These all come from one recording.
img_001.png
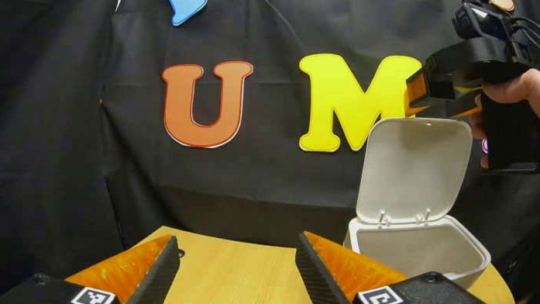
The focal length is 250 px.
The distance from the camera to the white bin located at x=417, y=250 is 35 centimeters.
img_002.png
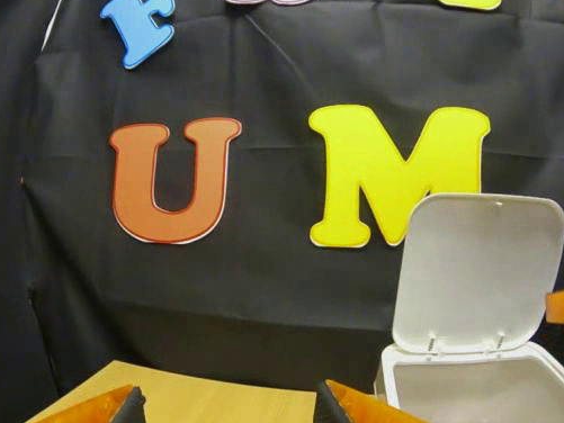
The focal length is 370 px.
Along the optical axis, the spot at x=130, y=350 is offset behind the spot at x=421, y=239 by 36 centimeters.
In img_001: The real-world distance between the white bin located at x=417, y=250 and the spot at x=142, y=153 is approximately 78 centimeters.
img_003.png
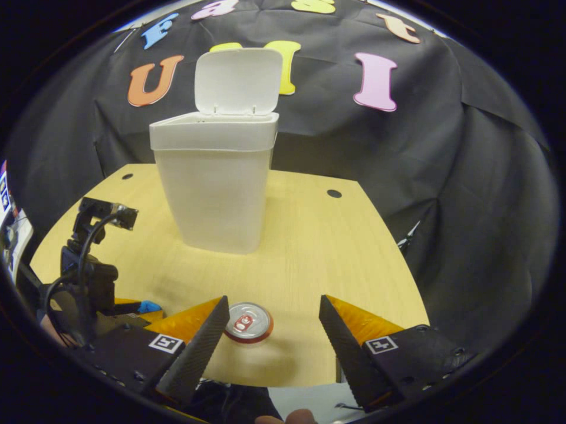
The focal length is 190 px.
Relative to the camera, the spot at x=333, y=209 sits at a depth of 57 centimeters.
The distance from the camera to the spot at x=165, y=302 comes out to 25 centimeters.
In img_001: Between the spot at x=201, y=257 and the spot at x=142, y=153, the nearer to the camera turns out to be the spot at x=201, y=257.
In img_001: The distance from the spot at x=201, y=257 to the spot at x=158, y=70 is 63 centimeters.
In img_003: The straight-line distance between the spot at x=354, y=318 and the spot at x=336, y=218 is 45 centimeters.
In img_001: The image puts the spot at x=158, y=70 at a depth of 67 centimeters.
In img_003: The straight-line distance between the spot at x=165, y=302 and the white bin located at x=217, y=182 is 26 centimeters.
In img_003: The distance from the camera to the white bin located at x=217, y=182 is 27 centimeters.
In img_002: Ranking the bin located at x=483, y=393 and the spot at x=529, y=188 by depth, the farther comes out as the spot at x=529, y=188.
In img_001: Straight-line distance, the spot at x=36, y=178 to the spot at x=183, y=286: 56 centimeters.
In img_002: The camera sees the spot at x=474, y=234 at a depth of 32 centimeters.
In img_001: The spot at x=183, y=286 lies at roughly 45 centimeters from the camera.
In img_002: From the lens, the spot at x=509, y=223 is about 32 centimeters away.
